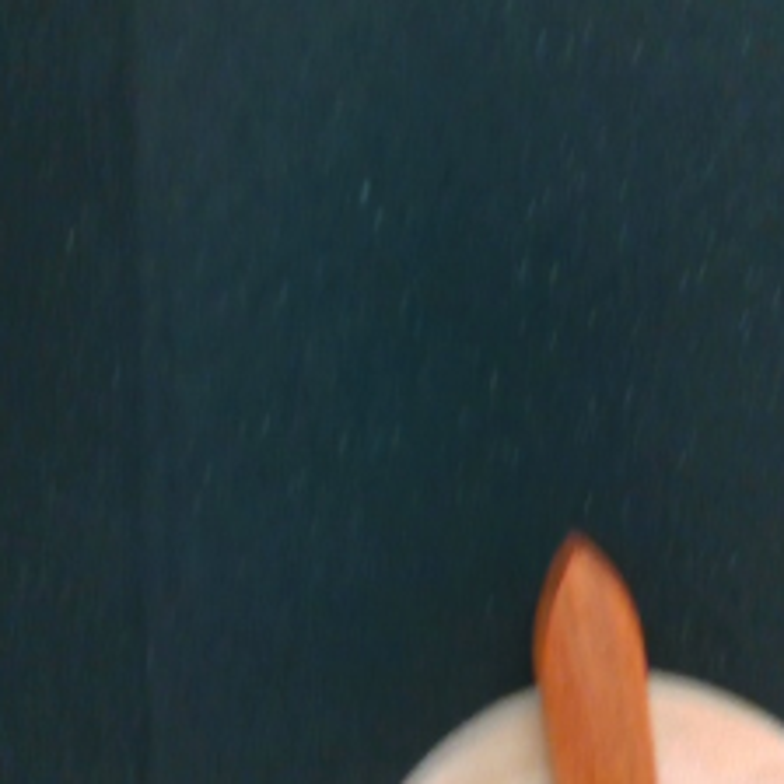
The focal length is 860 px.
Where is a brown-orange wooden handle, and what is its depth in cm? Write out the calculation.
Position in the image: (589, 649)
Endpoints: (537, 665), (645, 657)
Size in the image = √((645 - 537)² + (665 - 657)²) = 108 px
Physical size ≈ 1.8 cm
Distance = focal length × physical size / size in the image = 860 × 1.8 / 108 = 14.3 cm
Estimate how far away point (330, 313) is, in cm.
15.7
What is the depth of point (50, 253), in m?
0.16
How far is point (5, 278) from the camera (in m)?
0.16
